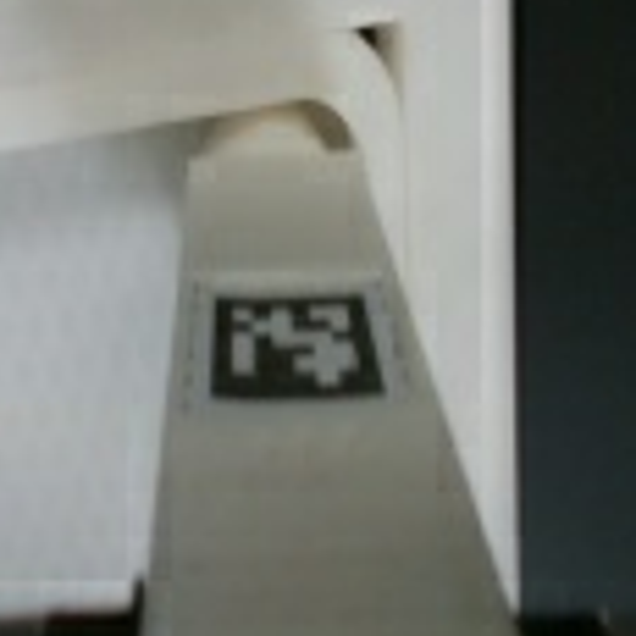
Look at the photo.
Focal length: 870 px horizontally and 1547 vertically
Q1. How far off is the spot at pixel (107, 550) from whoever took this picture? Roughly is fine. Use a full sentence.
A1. The camera is separated from the spot at pixel (107, 550) by 8 inches.

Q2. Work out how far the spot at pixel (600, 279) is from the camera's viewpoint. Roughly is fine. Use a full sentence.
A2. The spot at pixel (600, 279) is at a depth of 8 inches.

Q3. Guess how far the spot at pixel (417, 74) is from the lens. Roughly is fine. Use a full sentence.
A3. From the look of it, the spot at pixel (417, 74) is 6 inches from the camera.

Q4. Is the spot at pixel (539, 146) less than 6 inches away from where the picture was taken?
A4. no

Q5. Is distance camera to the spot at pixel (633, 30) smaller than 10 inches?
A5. yes

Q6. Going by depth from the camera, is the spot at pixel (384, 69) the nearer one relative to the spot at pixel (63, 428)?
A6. yes

